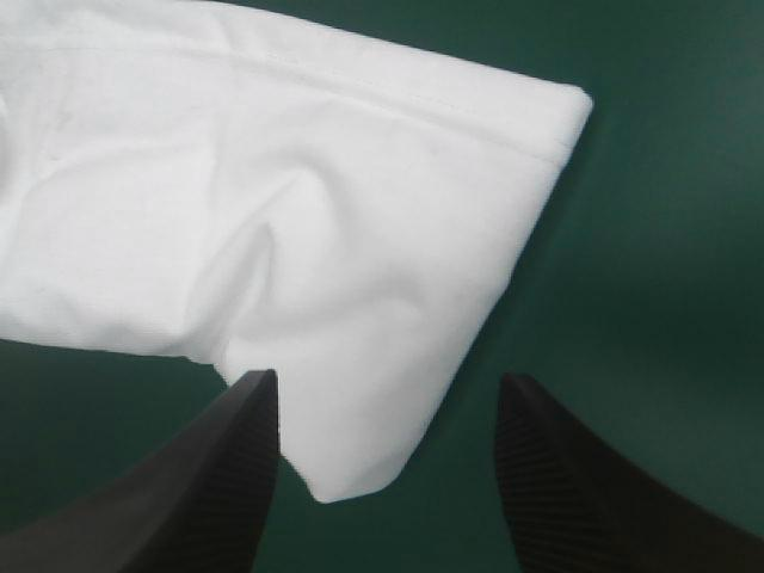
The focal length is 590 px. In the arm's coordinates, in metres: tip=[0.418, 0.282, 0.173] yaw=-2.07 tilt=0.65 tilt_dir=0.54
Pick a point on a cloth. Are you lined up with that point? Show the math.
Cloth: at (338, 226)
Where the gripper would land if lowered vertically: (524, 349)
Offset right in the image ≈ -0.073 m
Offset up in the image ≈ 0.039 m
Image right, in the arm's axes = (cos(yaw), sin(yaw)) = (cos(-2.07), sin(-2.07)) = (-0.479, -0.878)
Image up, in the arm's axes = (-sin(yaw), cos(yaw)) = (0.878, -0.479)
Move = offset right · image right + offset up · image up = -0.073 · (-0.479, -0.878) + 0.039 · (0.878, -0.479) = (0.069, 0.045) m
Target = tip + move = (0.418, 0.282) + (0.069, 0.045) = (0.487, 0.327) m
Length of the move = √(0.069² + 0.045²) = 0.082 m
Lined up (within 0.02 m)? 0.082 ≥ 0.02, so no
